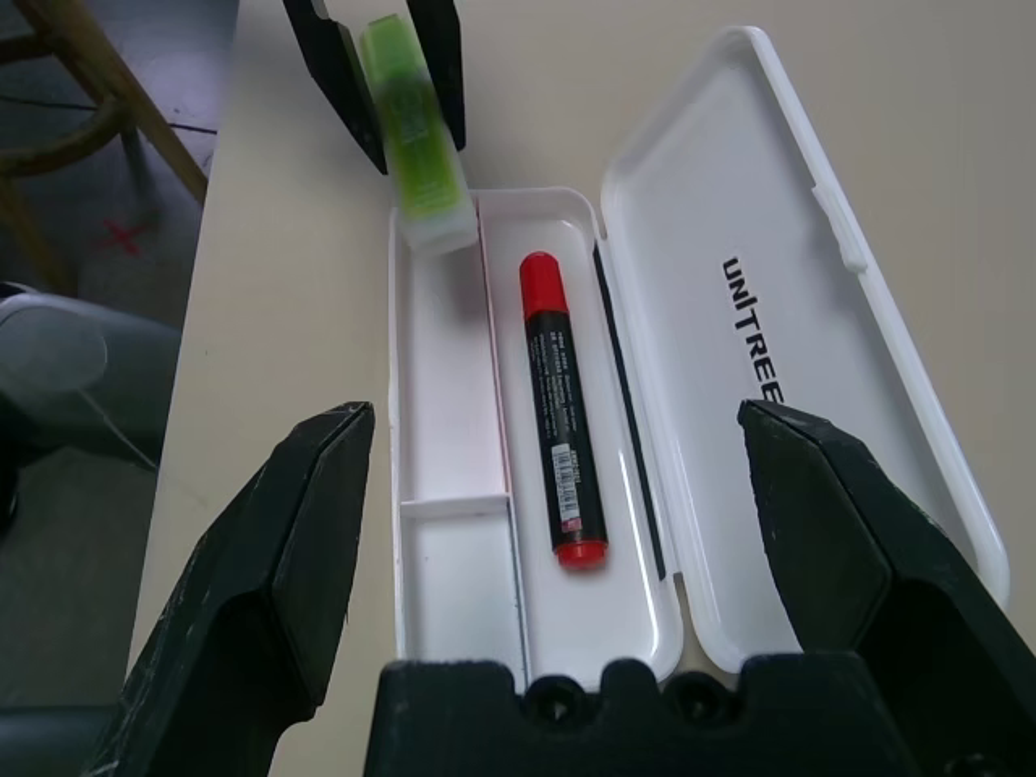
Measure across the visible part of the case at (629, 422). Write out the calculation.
Actual span ≈ 15.6 cm
Edges: (393, 529), (892, 304)
Span in the image = √((892 - 393)² + (529 - 304)²) = 547 px
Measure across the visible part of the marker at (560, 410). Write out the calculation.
Actual span ≈ 1.6 cm
Edges: (537, 414), (583, 407)
Span in the image = √((583 - 537)² + (414 - 407)²) = 47 px
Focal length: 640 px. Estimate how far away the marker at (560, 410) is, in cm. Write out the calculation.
Depth = focal length · actual span / span in the image = 640 · 1.6 / 47 = 21.8 cm
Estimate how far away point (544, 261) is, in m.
0.255
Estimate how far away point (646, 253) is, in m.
0.249
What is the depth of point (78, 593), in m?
0.928
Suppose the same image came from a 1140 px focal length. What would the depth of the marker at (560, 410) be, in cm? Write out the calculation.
Depth = focal length · actual span / span in the image = 1140 · 1.6 / 47 = 38.8 cm
